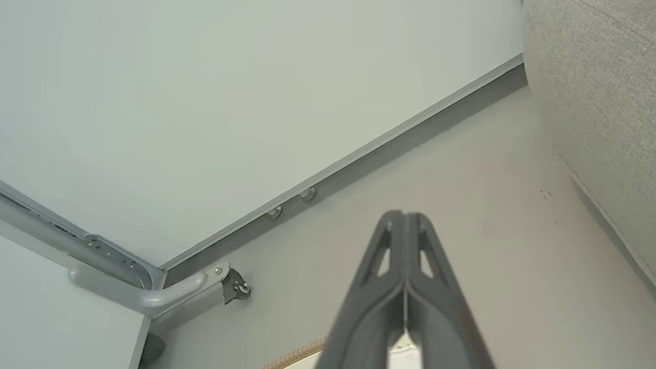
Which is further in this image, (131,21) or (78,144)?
(78,144)

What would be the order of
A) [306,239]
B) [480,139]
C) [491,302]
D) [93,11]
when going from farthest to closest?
1. [306,239]
2. [480,139]
3. [93,11]
4. [491,302]

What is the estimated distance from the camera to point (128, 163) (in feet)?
2.655

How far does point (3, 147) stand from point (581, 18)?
89.4 cm

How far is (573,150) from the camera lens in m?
0.367

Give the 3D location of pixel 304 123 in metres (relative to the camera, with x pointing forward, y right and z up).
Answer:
(0.765, -0.040, 0.111)

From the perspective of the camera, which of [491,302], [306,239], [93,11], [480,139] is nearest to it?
[491,302]

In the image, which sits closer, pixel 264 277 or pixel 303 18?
pixel 303 18

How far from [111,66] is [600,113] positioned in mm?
686

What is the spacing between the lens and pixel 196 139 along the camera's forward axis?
0.781m

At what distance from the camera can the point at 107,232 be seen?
36.19 inches

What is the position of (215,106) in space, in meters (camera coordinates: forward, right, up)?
(0.740, -0.188, 0.133)

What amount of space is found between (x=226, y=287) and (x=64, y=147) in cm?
37.6

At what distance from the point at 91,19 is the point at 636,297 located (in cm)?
81.1

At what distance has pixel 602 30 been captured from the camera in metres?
0.265

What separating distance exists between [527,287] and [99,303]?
29.77 inches

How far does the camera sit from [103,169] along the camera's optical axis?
818 mm

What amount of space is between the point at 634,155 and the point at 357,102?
0.532 metres

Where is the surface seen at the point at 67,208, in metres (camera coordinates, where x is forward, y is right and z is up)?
(0.875, -0.502, -0.048)

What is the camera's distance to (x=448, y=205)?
2.222ft

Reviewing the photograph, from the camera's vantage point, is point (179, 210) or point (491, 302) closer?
point (491, 302)

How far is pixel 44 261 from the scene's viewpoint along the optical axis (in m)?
0.784

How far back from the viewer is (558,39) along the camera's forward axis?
319 mm
